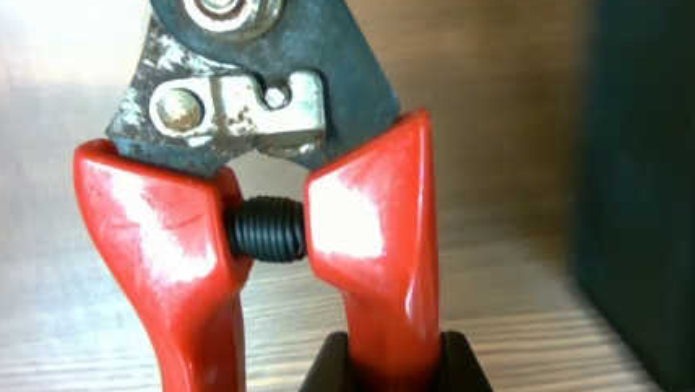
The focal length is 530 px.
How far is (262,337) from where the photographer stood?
0.254 m

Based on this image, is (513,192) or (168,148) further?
(513,192)

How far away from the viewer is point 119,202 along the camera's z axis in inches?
2.84

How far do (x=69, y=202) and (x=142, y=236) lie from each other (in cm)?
17.6

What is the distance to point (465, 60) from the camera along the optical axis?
8.23 inches

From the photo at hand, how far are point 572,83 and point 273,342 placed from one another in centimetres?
17.9

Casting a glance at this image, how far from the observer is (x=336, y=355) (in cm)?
8.2

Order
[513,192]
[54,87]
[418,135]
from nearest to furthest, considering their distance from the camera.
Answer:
[418,135] → [54,87] → [513,192]

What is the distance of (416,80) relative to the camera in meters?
0.211

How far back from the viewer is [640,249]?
0.595 feet

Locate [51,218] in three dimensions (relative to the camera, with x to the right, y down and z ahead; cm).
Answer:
(-12.1, 0.9, 22.9)

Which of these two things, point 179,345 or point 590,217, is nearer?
point 179,345

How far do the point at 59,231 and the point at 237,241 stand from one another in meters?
0.188

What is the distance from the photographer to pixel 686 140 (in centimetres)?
14.8

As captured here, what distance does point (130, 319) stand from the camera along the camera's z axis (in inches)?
9.76

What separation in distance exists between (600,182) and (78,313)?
23.1 centimetres

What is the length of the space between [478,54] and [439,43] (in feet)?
0.056

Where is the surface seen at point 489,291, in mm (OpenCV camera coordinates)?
(69, 46, 251)

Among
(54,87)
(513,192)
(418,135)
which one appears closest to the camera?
(418,135)

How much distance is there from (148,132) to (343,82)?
2.6 centimetres

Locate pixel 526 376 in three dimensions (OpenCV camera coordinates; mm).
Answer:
(94, 94, 271)

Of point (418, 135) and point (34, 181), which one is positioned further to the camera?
point (34, 181)

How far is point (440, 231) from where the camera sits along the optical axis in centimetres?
23.8
